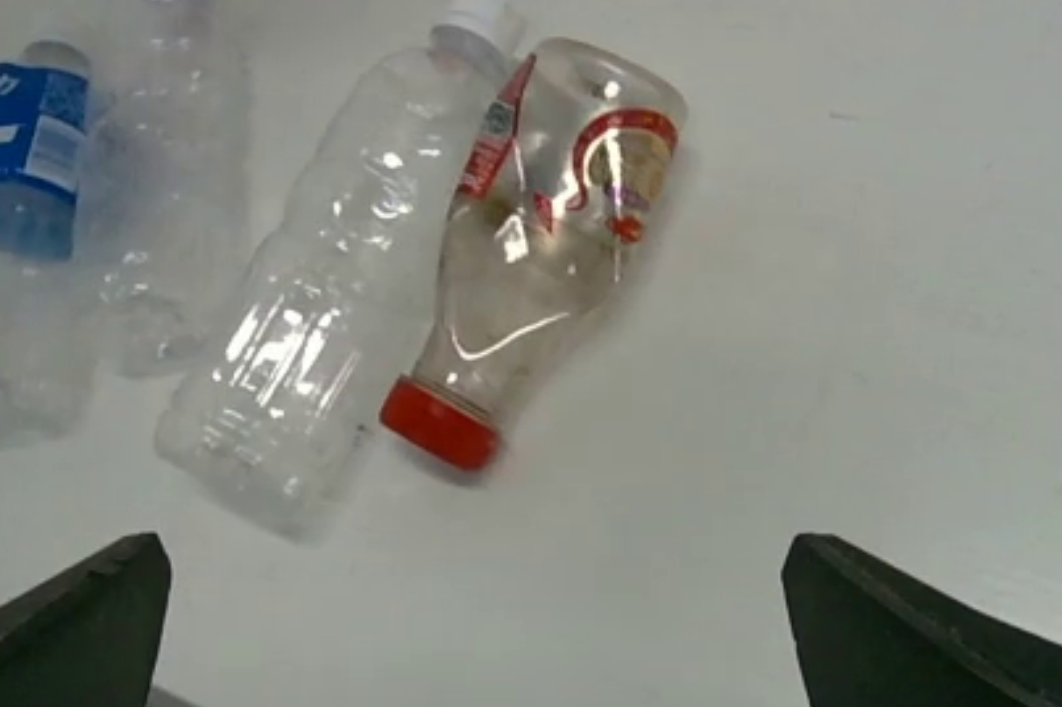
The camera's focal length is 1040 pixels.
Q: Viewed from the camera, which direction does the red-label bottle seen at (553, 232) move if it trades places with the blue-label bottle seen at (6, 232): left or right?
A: left
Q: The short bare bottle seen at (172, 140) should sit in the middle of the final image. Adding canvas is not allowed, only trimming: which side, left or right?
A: right
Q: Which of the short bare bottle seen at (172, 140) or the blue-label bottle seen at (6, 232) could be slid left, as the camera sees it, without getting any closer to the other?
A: the blue-label bottle
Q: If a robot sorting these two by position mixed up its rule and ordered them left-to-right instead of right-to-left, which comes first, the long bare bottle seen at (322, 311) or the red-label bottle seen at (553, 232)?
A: the long bare bottle
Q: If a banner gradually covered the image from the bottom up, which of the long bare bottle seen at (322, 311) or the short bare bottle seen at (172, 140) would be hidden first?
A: the long bare bottle
